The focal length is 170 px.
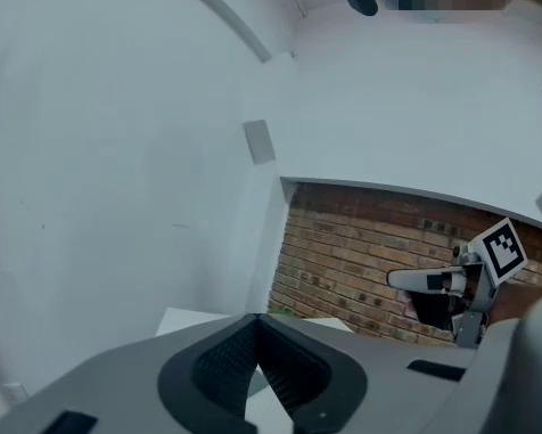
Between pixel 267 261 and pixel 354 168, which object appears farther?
pixel 267 261

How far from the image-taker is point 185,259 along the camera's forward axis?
0.679m

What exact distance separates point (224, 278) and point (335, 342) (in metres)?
0.912

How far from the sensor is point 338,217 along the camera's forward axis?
890 mm

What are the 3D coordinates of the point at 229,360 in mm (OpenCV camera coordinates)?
(-20, 72, 69)

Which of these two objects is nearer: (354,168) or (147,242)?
(147,242)

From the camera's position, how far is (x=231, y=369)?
69 millimetres

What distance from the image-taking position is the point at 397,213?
2.426 feet

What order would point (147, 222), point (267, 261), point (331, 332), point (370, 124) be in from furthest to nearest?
point (267, 261)
point (370, 124)
point (147, 222)
point (331, 332)

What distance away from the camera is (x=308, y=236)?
959 mm

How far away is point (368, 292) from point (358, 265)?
0.460 feet

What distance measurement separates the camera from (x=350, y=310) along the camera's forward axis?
2.506 ft

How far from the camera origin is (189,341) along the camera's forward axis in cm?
6.3

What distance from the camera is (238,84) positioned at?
0.779 metres

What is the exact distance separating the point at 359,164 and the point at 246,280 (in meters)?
0.805

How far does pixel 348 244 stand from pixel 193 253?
760mm

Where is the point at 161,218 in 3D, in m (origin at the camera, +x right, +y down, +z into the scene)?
(-0.414, 0.000, 0.579)

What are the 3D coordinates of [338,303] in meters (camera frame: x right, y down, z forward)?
(0.356, 0.445, 0.801)

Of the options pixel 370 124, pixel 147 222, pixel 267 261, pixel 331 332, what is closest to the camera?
pixel 331 332

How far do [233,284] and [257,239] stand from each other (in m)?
0.297

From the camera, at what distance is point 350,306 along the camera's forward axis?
0.768 m

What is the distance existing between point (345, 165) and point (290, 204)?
15.81 inches
